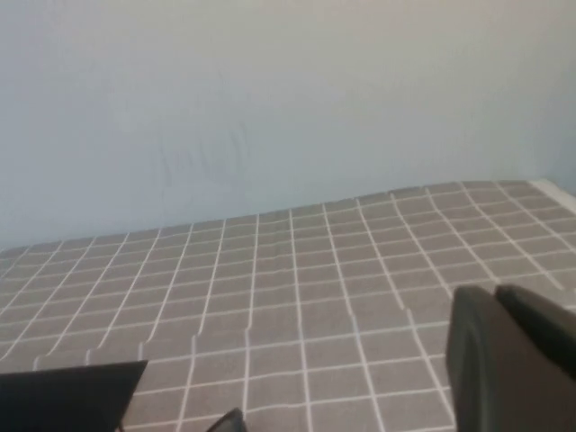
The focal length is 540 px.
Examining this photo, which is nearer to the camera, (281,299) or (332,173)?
(281,299)

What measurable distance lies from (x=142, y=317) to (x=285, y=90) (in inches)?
13.80

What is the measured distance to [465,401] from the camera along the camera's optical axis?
10.5 cm

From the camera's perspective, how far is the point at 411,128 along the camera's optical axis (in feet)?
2.445

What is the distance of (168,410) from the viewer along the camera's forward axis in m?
0.415

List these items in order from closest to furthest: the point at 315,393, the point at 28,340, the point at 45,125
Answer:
the point at 315,393 → the point at 28,340 → the point at 45,125

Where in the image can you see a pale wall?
[271, 90]

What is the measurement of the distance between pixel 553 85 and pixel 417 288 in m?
0.384

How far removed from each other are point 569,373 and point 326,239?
0.598 m

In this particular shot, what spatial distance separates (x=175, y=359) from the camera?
1.562 feet

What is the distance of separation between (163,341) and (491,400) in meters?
0.465

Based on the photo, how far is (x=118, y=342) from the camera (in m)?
0.517

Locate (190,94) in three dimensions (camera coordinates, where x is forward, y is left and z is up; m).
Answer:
(0.722, 0.120, 0.170)

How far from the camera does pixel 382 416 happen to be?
38.2 cm

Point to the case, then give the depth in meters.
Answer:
[73,396], 0.388 meters

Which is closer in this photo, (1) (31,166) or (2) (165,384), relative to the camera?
(2) (165,384)

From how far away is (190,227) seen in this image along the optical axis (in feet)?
2.574

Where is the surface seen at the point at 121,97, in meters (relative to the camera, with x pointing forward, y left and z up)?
(0.723, 0.211, 0.165)

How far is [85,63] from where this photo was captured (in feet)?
2.312
